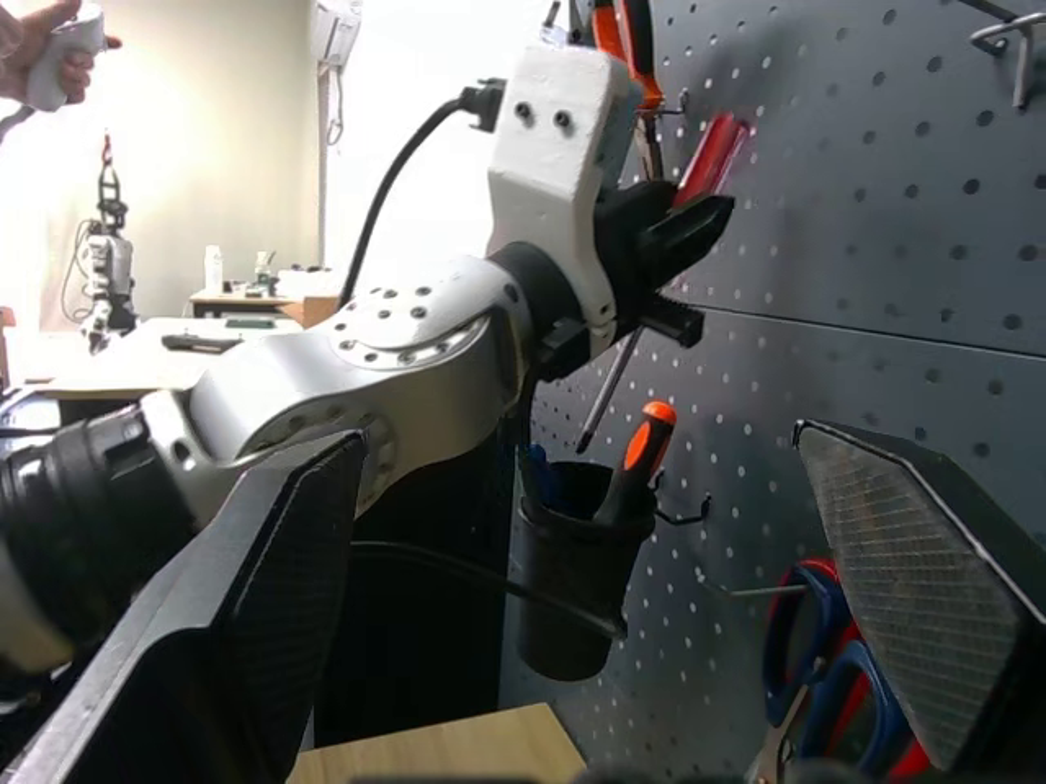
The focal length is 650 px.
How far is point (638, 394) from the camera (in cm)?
44.8
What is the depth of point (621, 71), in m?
0.20
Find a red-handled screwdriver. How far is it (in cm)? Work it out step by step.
Position in the image: (648, 448)
Endpoints: (611, 525), (667, 403)
Apparent size = √((667 − 611)² + (525 − 403)²) = 134 px
Real size ≈ 8.1 cm
Depth = focal length × real size ÷ apparent size = 650 × 8.1 ÷ 134 = 39.3 cm
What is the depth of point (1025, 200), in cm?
21.7
